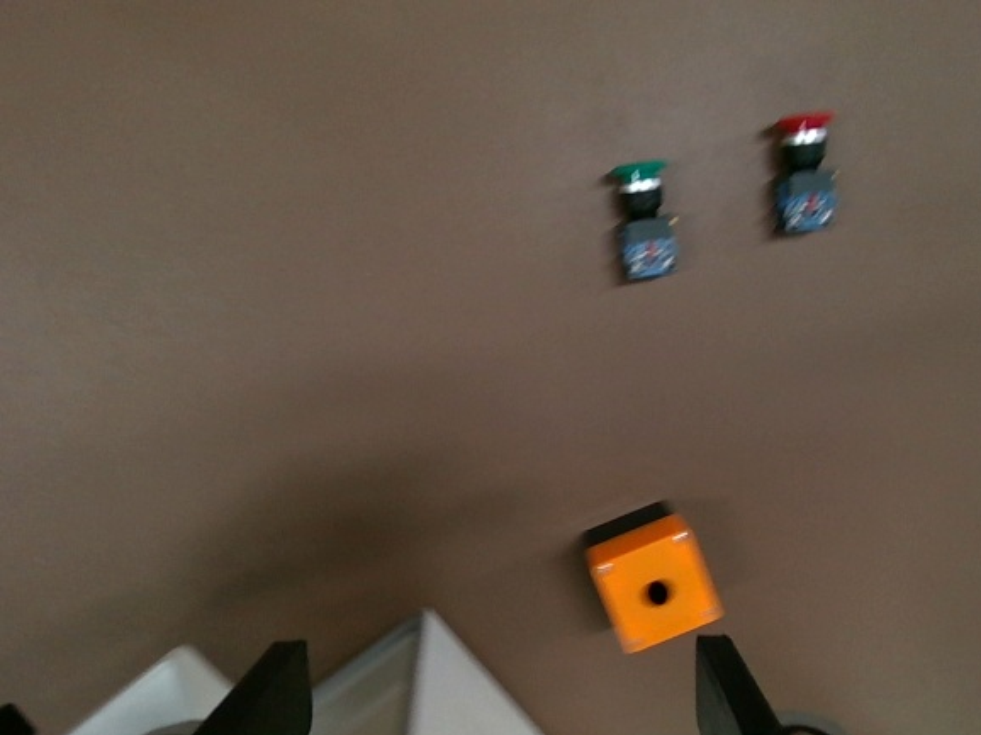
distance from fingertips to the orange box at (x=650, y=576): 32.6 centimetres
